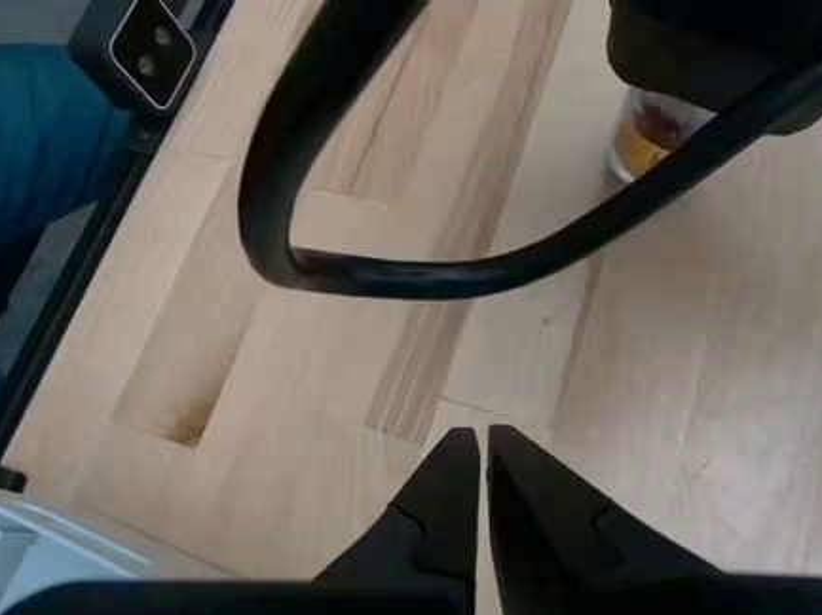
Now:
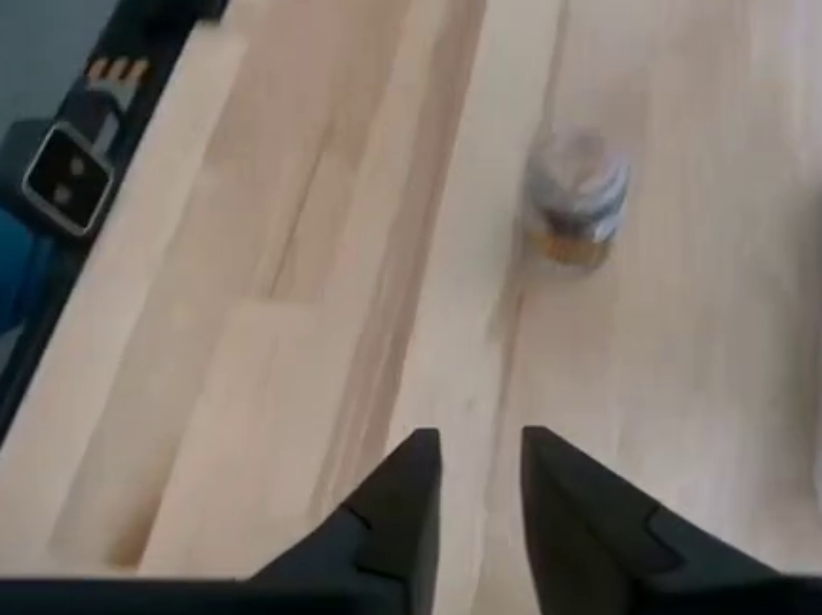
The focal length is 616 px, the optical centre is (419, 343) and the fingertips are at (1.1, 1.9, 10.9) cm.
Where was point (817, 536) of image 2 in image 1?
out of view
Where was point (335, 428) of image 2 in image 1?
[405, 328]
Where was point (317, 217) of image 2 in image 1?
[404, 114]
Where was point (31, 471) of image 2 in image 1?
[97, 349]
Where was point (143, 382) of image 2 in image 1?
[212, 268]
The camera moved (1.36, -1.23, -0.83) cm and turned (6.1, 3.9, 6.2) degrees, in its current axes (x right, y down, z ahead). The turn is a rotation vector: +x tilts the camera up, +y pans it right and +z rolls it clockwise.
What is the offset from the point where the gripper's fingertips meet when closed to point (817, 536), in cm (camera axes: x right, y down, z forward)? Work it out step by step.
Match in image 1: out of view, so can't triangulate
Depth: about 22.3 cm
Right of the camera: about 14.6 cm
Down from the camera: about 7.1 cm
Offset = (right, down, depth) - fingertips = (14.6, 7.1, 22.3) - (1.1, 1.9, 10.9) = (13.5, 5.2, 11.4) cm
Between the fingers? no
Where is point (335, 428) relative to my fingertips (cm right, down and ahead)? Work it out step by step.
Match in image 1: (405, 328)
Lens distortion: small
Without the rotation = (405, 328) rotated by (-6.1, -3.9, -6.2) degrees = (365, 398)
Disparity in x = 365 - 335 = 30 px
Pixels from centre = 365 - 419 = -54 px
Depth = (focal length * move right - pixels from centre * move ahead) / disparity = (616 * 1.36 - (-54) * (-0.83)) / 30 = (837.76 - 44.82) / 30 = 792.94 / 30 = 26.4 cm
Right of the camera = (x - centre x) * depth / focal length = (335 - 419) * 26.4 / 616 = -3.6 cm
Down from the camera = (y - centre y) * depth / focal length = (428 - 343) * 26.4 / 616 = 3.6 cm
Offset = (right, down, depth) - fingertips = (-3.6, 3.6, 26.4) - (1.1, 1.9, 10.9) = (-4.7, 1.7, 15.5) cm
Between the fingers? no
